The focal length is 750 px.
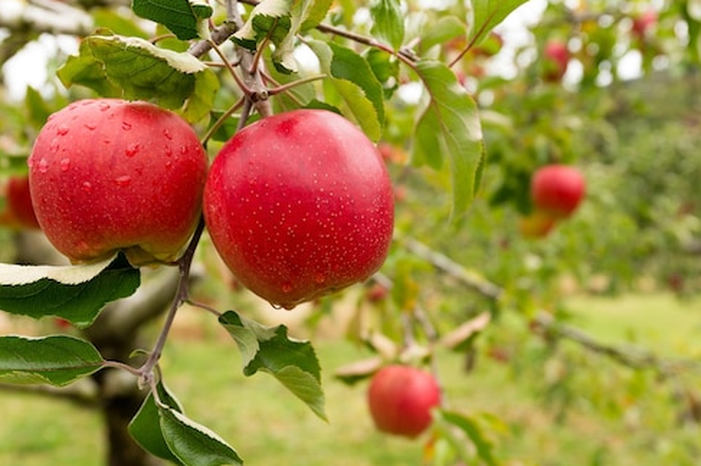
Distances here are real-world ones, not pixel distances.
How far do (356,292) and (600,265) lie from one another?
5.50 feet

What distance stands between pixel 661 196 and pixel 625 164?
1498mm

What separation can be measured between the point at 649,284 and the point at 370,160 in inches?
433

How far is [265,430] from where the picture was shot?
5.78 meters

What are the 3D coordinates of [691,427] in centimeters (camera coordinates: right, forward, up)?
(106, 232, -61)

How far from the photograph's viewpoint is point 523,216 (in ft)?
7.15

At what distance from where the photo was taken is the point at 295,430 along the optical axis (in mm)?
5786

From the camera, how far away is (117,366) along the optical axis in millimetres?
599

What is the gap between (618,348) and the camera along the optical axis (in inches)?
88.1

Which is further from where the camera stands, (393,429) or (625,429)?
(625,429)

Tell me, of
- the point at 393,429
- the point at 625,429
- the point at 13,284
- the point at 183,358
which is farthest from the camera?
the point at 183,358

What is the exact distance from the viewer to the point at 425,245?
2.62 m

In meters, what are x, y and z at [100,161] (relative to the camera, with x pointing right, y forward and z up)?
(-0.19, 0.57, 0.05)

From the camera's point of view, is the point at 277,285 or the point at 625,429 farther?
the point at 625,429

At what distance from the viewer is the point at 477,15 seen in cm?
66

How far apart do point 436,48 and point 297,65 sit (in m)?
0.27

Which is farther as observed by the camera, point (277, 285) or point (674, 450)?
point (674, 450)

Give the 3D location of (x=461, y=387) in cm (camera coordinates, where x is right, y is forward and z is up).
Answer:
(99, 669, -138)

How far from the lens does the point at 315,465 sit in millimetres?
5037

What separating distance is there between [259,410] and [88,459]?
4.99 ft

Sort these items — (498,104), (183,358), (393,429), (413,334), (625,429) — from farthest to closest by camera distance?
(183,358)
(625,429)
(498,104)
(413,334)
(393,429)

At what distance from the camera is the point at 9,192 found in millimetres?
1709

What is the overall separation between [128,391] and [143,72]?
5.71 feet
